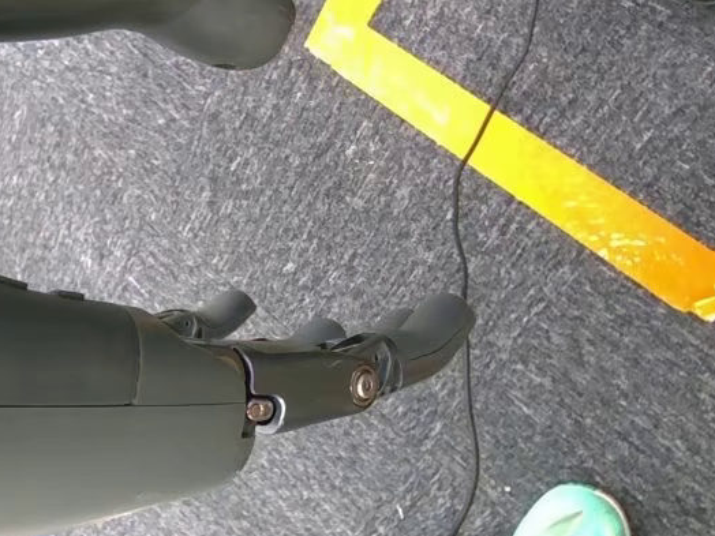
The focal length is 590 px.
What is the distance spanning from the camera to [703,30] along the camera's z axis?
1.813 feet

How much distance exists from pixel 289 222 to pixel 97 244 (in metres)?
0.40

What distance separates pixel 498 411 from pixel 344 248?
0.27 meters

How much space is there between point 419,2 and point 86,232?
2.213ft

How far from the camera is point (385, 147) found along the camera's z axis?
0.71m

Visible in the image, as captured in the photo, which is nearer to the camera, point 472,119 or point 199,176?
point 472,119

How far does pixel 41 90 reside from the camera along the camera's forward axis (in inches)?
38.58

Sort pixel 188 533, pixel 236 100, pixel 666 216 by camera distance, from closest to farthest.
pixel 666 216 → pixel 236 100 → pixel 188 533

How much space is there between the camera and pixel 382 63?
69.5 cm

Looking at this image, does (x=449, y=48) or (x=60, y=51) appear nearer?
(x=449, y=48)

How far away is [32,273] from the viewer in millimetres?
1074

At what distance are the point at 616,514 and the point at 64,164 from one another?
95.9cm

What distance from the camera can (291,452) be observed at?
865 mm

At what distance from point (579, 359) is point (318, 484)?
1.359 feet

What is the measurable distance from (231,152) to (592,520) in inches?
24.76

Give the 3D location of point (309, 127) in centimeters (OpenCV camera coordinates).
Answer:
(-6.4, -18.2, 75.4)

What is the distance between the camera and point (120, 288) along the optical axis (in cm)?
97.0

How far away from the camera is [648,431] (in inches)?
25.21

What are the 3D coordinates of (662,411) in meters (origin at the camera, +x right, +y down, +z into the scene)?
(0.311, 0.147, 0.630)

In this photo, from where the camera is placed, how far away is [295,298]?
2.660 ft

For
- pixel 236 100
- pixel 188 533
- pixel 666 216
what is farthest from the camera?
pixel 188 533

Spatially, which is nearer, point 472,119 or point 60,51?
point 472,119

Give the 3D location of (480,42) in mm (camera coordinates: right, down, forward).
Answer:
(131, -243, 640)
